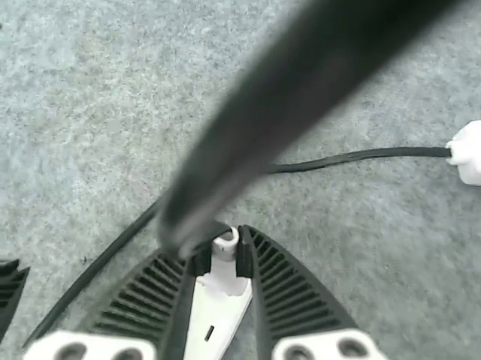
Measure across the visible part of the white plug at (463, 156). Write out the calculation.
Actual size ≈ 2.7 cm
Endpoints: (463, 128), (463, 181)
Apparent size = 181 - 128 = 53 px
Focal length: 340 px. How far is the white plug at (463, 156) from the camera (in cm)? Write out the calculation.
Distance = focal length · actual size / apparent size = 340 · 2.7 / 53 = 17.3 cm
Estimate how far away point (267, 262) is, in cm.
10.6
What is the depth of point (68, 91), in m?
0.22
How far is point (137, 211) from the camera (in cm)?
19.1
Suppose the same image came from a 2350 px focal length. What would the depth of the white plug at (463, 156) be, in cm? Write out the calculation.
Distance = focal length · actual size / apparent size = 2350 · 2.7 / 53 = 119.7 cm
